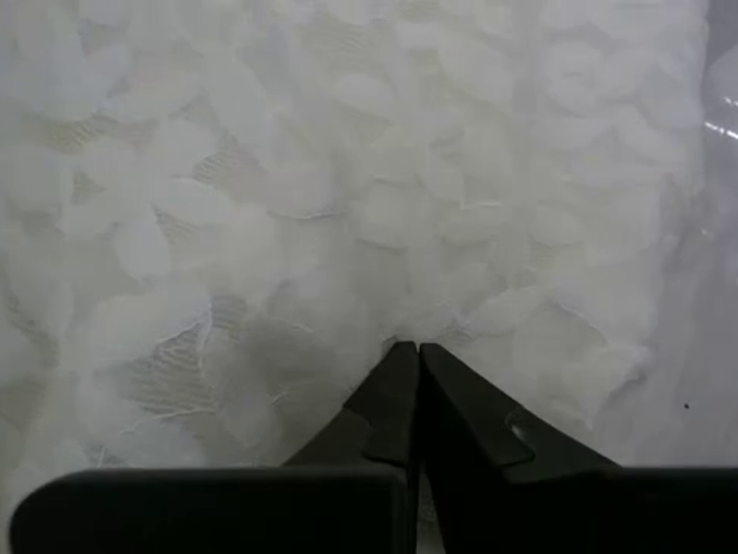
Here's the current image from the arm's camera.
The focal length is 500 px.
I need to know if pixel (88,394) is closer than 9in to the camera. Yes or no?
Yes.
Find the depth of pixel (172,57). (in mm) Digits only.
119
